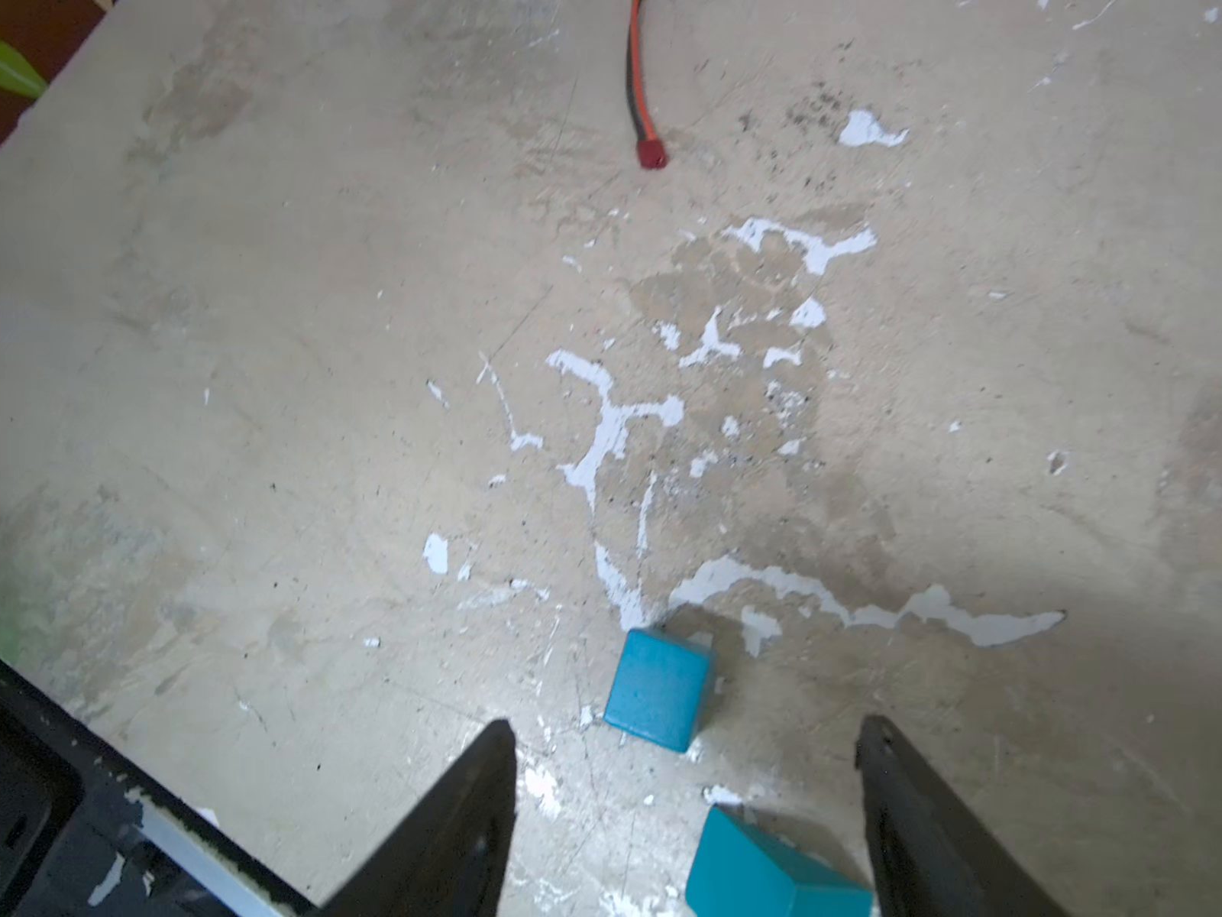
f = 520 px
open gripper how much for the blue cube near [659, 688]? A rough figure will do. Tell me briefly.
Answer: Something like 0.03 metres.
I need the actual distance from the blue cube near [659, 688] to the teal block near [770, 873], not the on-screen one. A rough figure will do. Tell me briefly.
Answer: 0.06 metres or so.
